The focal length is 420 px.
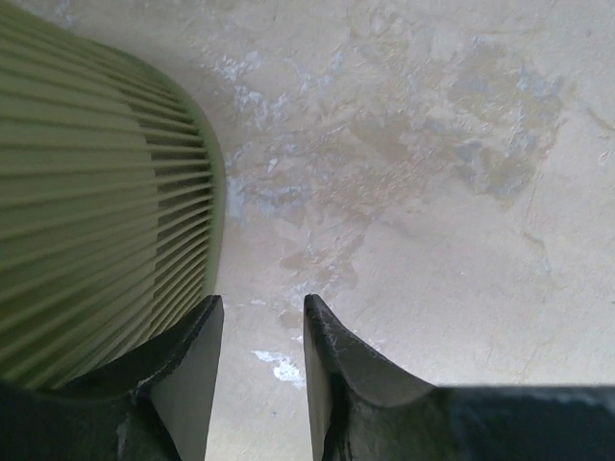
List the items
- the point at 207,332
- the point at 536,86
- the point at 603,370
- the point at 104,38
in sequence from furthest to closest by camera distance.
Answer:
the point at 603,370 > the point at 536,86 > the point at 104,38 > the point at 207,332

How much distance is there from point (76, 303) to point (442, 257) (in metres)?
0.214

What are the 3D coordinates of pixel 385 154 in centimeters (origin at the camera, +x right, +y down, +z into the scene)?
(4.6, -4.6, 25.1)

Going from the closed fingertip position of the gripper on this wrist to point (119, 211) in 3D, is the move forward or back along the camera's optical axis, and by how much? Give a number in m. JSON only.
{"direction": "back", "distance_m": 0.022}

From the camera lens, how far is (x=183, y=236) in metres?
0.179

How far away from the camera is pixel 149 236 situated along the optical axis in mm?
142

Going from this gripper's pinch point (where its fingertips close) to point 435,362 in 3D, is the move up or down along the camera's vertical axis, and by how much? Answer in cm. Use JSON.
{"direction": "down", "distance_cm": 6.1}

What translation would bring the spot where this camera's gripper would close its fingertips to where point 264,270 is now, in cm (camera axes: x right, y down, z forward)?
(-1.2, -0.1, 11.0)

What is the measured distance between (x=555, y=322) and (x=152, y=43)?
0.997 feet

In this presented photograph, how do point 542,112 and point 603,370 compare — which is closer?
point 542,112

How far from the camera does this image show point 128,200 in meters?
0.130

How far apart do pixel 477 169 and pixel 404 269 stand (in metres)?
0.075

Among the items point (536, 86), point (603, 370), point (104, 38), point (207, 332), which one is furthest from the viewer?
point (603, 370)

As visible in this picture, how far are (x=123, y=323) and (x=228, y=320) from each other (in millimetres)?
135

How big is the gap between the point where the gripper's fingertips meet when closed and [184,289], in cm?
5.9

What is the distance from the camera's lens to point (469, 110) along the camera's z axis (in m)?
0.250

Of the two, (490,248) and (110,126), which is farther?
(490,248)

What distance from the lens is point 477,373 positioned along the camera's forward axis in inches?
10.94

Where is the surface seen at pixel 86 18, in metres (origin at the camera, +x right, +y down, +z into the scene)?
(-0.125, -0.120, 0.227)

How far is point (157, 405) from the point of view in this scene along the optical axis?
0.064m

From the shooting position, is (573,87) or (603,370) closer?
(573,87)

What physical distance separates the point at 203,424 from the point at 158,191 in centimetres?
8.2

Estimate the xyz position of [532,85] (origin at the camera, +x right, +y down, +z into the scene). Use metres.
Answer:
(0.133, -0.085, 0.250)

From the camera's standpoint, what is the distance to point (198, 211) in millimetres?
200

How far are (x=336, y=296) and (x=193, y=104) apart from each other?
14.4cm

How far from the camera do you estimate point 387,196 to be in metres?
0.255

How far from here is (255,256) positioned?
0.255 metres
